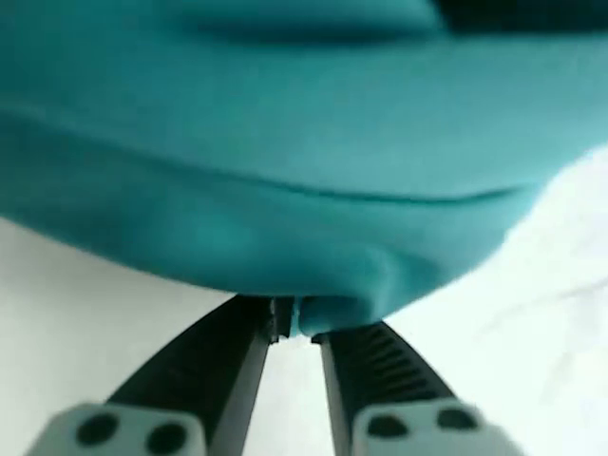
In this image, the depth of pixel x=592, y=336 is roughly 13.1 cm.
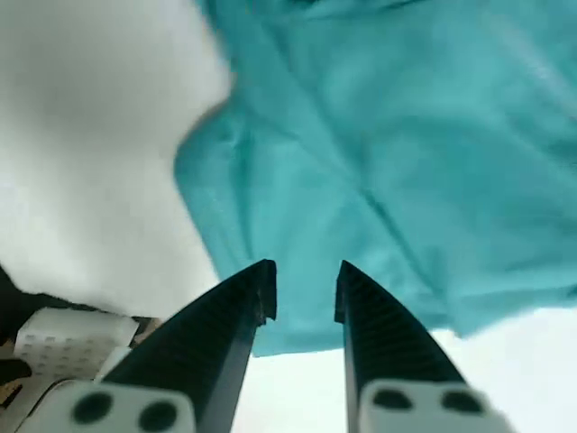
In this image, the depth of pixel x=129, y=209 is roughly 17.8 cm.
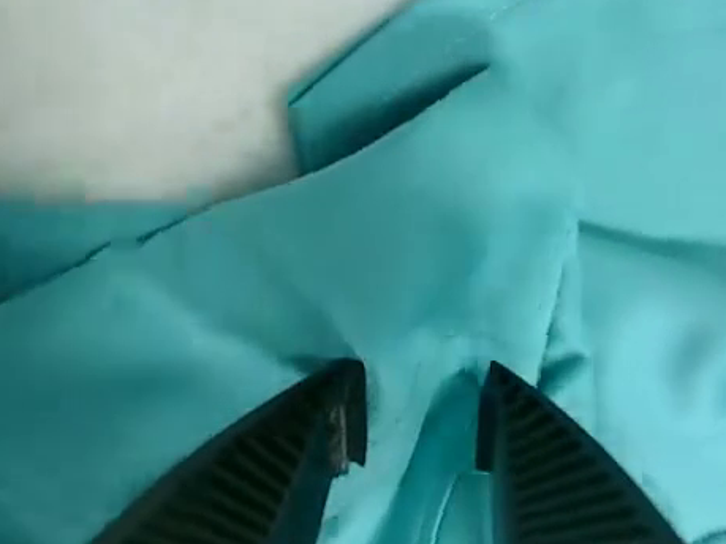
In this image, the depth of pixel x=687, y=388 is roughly 13.8 cm.
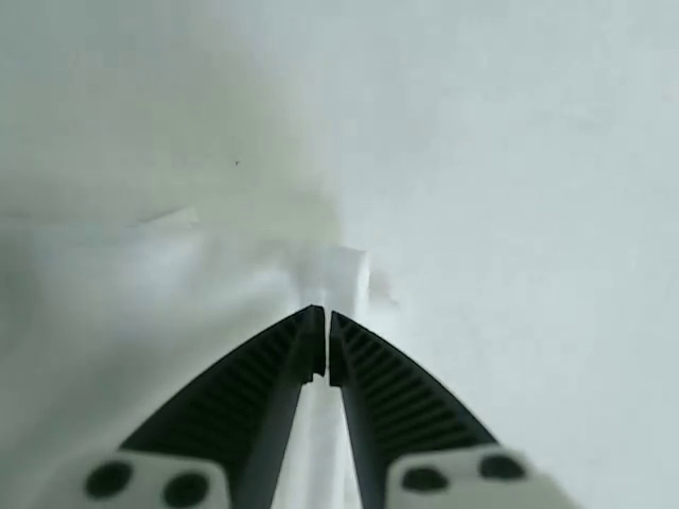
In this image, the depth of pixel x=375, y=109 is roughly 15.1 cm.
